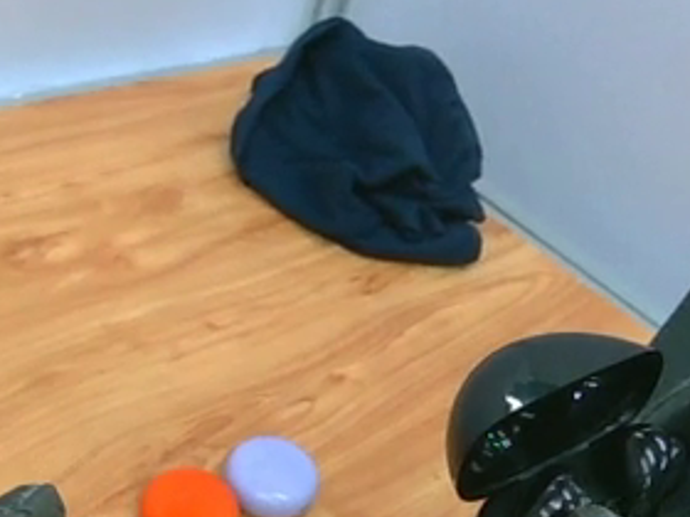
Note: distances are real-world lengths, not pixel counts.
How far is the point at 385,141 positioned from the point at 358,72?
0.056m

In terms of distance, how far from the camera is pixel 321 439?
1.772 ft

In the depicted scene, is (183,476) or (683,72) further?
(683,72)

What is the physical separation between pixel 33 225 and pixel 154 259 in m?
0.080

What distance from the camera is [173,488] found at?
45.7cm

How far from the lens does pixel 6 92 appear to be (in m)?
0.749

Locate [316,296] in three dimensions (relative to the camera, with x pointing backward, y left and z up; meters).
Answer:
(-0.646, 0.019, -0.027)

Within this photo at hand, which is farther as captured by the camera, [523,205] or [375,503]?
[523,205]

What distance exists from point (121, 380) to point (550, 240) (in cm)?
47.6

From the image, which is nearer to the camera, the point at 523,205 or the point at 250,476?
the point at 250,476

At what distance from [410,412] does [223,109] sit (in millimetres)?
347

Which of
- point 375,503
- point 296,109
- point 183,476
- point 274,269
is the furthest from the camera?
point 296,109

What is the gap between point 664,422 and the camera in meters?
0.184

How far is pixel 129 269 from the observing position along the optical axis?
0.612 m

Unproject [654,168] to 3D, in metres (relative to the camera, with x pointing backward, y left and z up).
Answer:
(-0.802, -0.249, 0.070)

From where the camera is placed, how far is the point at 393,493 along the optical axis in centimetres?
52.2

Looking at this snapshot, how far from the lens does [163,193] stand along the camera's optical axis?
69.3 cm

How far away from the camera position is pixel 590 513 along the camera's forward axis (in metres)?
0.136

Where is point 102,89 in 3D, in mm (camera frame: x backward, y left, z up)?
(-785, 194, 132)

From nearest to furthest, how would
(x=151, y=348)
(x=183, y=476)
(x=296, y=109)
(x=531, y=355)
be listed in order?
(x=531, y=355) → (x=183, y=476) → (x=151, y=348) → (x=296, y=109)

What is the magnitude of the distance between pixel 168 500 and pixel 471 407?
32.5 centimetres

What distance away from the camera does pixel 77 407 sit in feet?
1.660

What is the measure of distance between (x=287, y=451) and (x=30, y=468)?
0.427 feet
